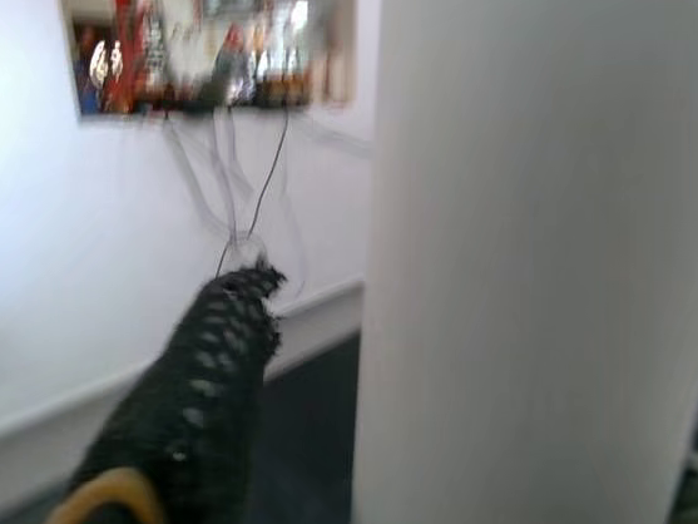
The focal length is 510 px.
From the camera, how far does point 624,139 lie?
0.05 m

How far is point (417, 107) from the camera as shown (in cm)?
5.6

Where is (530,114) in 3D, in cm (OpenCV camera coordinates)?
(1.9, -1.5, 5.1)

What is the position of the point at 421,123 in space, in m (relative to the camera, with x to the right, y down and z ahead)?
(0.008, -0.015, 0.056)

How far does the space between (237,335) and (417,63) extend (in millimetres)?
48

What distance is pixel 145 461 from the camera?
6.4cm

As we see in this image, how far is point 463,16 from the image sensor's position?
2.04 inches

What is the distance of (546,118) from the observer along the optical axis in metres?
0.05

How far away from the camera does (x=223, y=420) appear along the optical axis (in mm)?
69

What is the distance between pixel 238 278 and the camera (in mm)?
95

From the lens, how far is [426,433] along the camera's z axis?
62 millimetres

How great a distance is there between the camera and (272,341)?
8.5cm

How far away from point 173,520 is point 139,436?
0.040ft

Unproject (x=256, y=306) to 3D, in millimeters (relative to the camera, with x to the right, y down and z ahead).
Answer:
(-16, 8, 88)

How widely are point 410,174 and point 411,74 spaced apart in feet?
0.04
